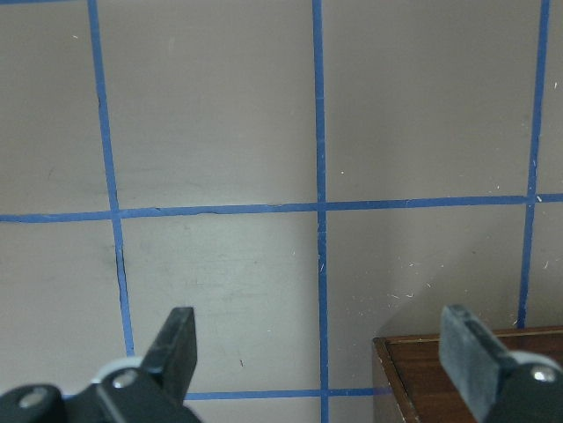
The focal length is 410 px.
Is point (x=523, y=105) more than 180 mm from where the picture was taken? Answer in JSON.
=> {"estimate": true}
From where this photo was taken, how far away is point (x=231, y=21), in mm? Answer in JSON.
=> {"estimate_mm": 436}
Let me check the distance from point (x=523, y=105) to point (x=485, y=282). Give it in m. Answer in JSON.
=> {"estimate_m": 0.204}
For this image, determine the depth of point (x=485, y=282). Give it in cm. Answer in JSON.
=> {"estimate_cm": 48.4}
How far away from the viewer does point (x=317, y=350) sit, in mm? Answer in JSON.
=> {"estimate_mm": 502}
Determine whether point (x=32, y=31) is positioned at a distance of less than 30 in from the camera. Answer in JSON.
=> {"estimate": true}
